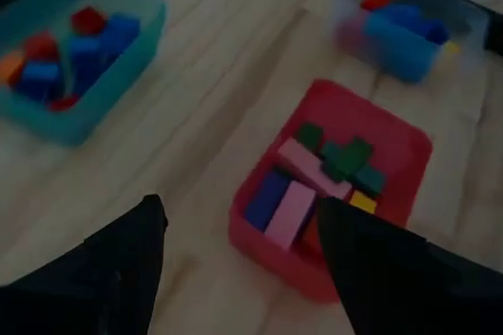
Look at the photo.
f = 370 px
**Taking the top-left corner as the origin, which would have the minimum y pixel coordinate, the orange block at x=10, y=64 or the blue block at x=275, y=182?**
the orange block

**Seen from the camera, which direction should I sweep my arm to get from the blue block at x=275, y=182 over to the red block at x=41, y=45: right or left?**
left

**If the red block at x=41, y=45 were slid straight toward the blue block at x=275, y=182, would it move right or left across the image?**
right

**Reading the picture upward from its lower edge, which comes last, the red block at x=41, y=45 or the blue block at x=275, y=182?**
the red block

